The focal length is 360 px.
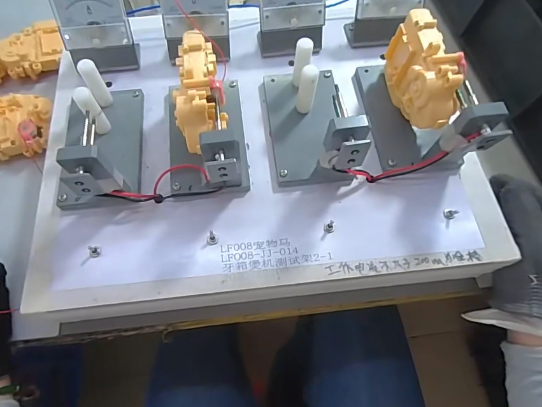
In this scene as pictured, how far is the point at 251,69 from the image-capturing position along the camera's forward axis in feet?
1.214

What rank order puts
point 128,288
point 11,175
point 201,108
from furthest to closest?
point 11,175 > point 128,288 > point 201,108

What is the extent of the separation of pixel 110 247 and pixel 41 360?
1.776 feet

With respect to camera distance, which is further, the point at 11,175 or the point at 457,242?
the point at 11,175

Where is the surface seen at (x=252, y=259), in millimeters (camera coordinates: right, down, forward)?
(-16, 45, 293)

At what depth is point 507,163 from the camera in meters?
0.433

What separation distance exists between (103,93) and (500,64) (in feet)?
1.452

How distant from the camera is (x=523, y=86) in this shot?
404mm

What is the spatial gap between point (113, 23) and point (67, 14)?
4.1 centimetres

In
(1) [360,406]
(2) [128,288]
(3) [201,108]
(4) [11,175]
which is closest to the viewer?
(3) [201,108]

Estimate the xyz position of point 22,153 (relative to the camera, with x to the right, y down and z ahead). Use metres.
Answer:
(-0.277, -0.056, 0.376)

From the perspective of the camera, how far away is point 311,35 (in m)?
0.367

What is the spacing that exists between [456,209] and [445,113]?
0.085 m

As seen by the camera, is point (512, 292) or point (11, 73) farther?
point (11, 73)

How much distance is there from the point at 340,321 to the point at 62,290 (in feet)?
1.114

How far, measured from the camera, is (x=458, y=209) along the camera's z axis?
316mm

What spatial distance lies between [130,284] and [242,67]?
9.52 inches

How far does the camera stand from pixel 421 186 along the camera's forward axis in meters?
0.323

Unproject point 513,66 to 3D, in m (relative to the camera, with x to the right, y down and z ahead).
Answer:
(0.270, -0.154, 0.412)

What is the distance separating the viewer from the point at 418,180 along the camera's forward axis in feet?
1.071

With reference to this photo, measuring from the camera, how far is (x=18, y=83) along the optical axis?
434 millimetres

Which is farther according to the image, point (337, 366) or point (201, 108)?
point (337, 366)

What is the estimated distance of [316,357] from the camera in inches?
20.19
